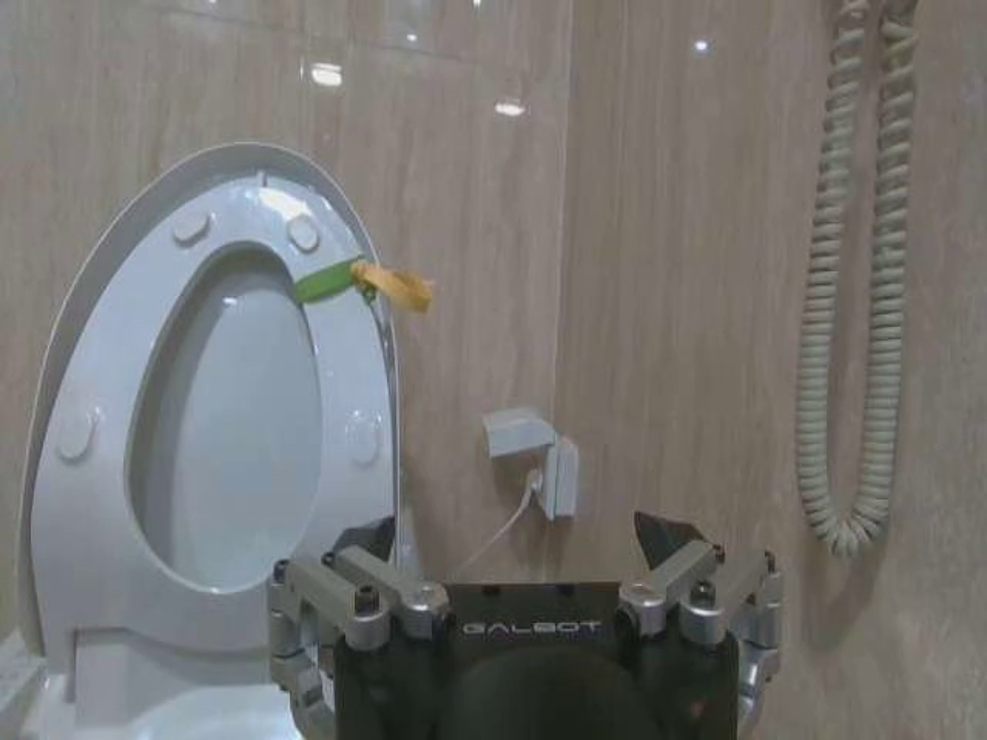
The coiled white hose at (844, 535) and the toilet lid at (213, 435) are 64.3 centimeters apart.
The real width of the toilet lid is roughly 37.2 centimeters.
Of the toilet lid and the coiled white hose, the one with the larger depth is the toilet lid.
